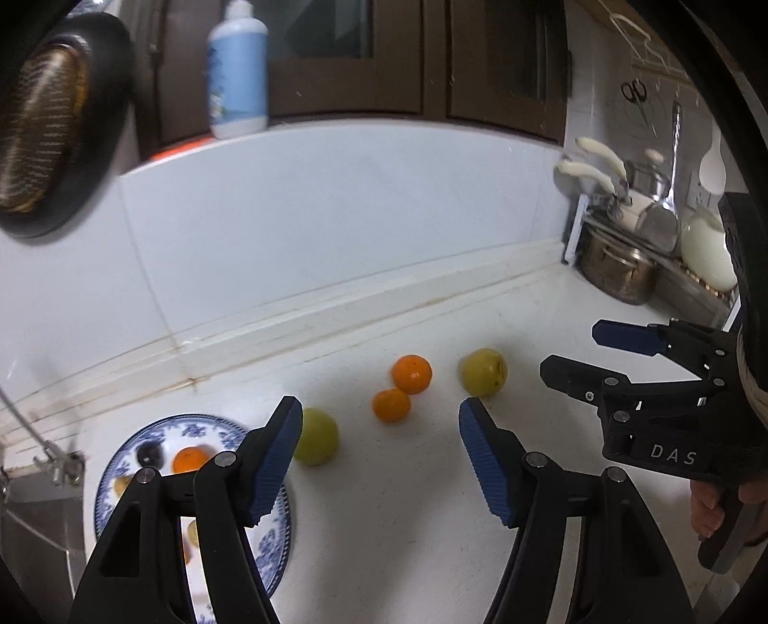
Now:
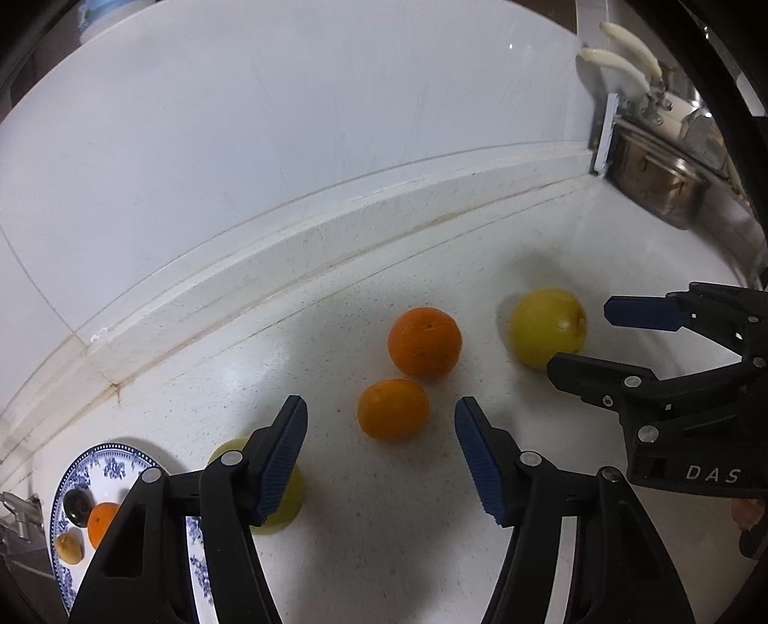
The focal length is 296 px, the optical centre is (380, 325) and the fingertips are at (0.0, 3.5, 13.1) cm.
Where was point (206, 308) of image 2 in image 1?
[276, 339]
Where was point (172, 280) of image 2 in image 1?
[256, 317]
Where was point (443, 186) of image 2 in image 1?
[437, 280]
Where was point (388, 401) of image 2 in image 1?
[389, 398]
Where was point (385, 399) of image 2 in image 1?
[387, 397]
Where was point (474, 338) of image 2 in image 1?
[439, 377]
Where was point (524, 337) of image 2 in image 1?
[468, 376]
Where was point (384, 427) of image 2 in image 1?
[386, 411]
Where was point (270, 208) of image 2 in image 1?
[328, 284]
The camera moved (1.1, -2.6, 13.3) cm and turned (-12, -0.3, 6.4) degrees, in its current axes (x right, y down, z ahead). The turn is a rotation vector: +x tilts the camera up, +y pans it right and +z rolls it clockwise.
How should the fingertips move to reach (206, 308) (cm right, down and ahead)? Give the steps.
Match in image 1: (276, 339)
Lens distortion: too large to triangulate
Depth by eye: about 19.6 cm
Right of the camera: about -13.2 cm
Down from the camera: about -1.3 cm
From the fingertips = (right, down, depth) - fingertips = (-13.2, -1.3, 19.6) - (0.0, 3.5, 13.1) = (-13.2, -4.8, 6.5) cm
Between the fingers? no
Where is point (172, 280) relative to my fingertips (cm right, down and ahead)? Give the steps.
Match in image 1: (256, 317)
Lens distortion: too large to triangulate
Depth by eye: about 17.6 cm
Right of the camera: about -15.3 cm
Down from the camera: about -3.3 cm
From the fingertips = (right, down, depth) - fingertips = (-15.3, -3.3, 17.6) - (0.0, 3.5, 13.1) = (-15.3, -6.8, 4.5) cm
Between the fingers? no
